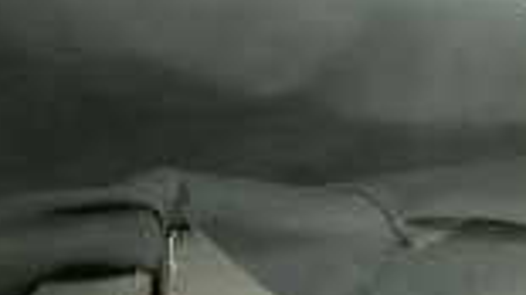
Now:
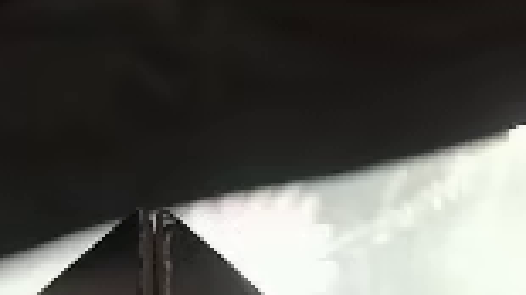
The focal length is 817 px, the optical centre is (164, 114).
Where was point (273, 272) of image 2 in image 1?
out of view
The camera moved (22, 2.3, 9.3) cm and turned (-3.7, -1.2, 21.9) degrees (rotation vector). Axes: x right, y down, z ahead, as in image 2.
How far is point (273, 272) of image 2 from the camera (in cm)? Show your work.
In image 1: out of view, so can't triangulate
Depth by eye ≈ 37.4 cm
